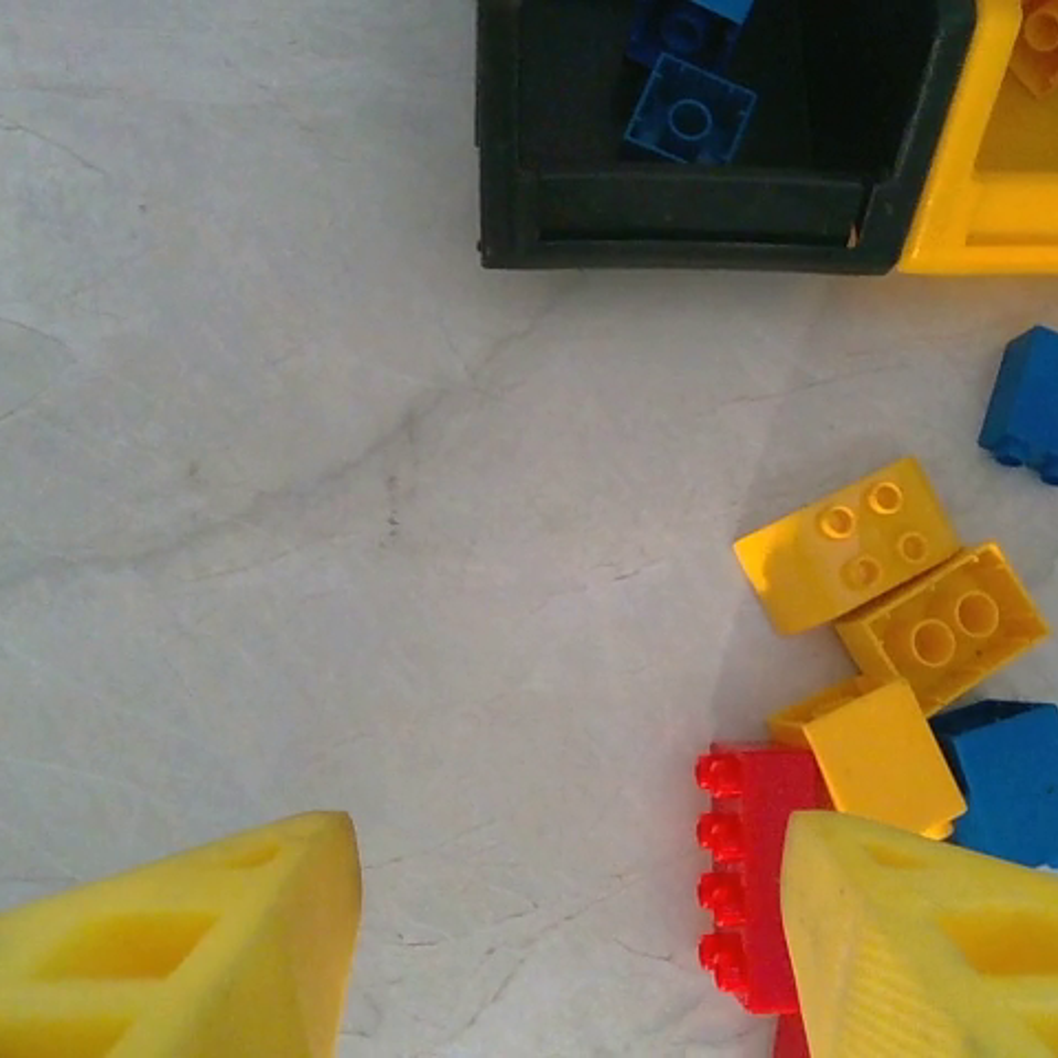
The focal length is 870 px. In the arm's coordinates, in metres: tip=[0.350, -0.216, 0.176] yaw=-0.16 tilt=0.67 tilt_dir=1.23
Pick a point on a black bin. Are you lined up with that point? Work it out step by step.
Black bin: pixel (710, 221)
Going straight down, the gripper lands at: (489, 769)
Offset right in the image ≈ 0.056 m
Offset up in the image ≈ 0.147 m
Image right, in the arm's axes = (cos(yaw), sin(yaw)) = (cos(-0.16), sin(-0.16)) = (0.987, -0.159)
Image up, in the arm's axes = (-sin(yaw), cos(yaw)) = (0.159, 0.987)
Move = offset right * image right + offset up * image up = 0.056 * (0.987, -0.159) + 0.147 * (0.159, 0.987) = (0.079, 0.136) m
New position = tip + move = (0.350, -0.216) + (0.079, 0.136) = (0.429, -0.080) m
Distance to move = sqrt(0.079^2 + 0.136^2) = 0.157 m
Lined up (within 0.02 m)? 0.157 >= 0.02, so no
